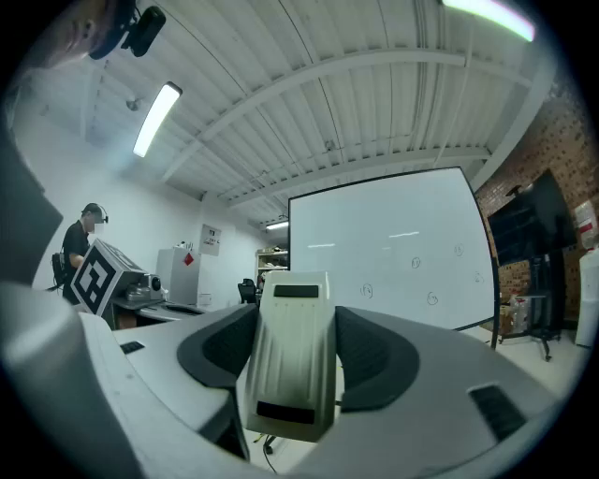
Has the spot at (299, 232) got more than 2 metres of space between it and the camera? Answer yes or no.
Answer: no
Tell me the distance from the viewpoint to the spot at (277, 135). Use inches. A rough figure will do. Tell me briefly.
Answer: Along the camera's viewing axis, the spot at (277, 135) is 59 inches out.
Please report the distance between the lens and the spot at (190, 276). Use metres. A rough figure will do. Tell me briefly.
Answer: Along the camera's viewing axis, the spot at (190, 276) is 1.71 metres out.
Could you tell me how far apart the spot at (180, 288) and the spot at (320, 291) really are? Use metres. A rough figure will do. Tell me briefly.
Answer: A string stretched from the spot at (180, 288) to the spot at (320, 291) would measure 2.27 metres.
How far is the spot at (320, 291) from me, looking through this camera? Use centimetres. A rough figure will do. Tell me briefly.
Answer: From the viewpoint of this photo, the spot at (320, 291) is 10 centimetres away.
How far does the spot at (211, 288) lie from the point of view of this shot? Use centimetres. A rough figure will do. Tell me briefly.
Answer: The estimated depth of the spot at (211, 288) from the camera is 230 centimetres.
